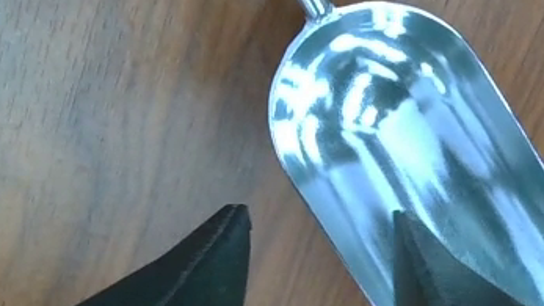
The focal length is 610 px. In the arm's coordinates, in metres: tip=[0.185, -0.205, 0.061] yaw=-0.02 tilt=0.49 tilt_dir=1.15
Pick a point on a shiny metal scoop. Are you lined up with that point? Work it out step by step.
Shiny metal scoop: pixel (391, 120)
Going straight down, the gripper lands at: (310, 188)
Offset right in the picture ≈ 0.024 m
Offset up in the picture ≈ 0.013 m
Picture right, in the arm's axes = (cos(yaw), sin(yaw)) = (cos(-0.02), sin(-0.02)) = (1.000, -0.020)
Picture up, in the arm's axes = (-sin(yaw), cos(yaw)) = (0.020, 1.000)
Move = offset right * picture right + offset up * picture up = 0.024 * (1.000, -0.020) + 0.013 * (0.020, 1.000) = (0.024, 0.013) m
Goal = tip + move = (0.185, -0.205) + (0.024, 0.013) = (0.209, -0.192) m
Distance to move = sqrt(0.024^2 + 0.013^2) = 0.027 m
Lined up (within 0.02 m)? 0.027 >= 0.02, so no
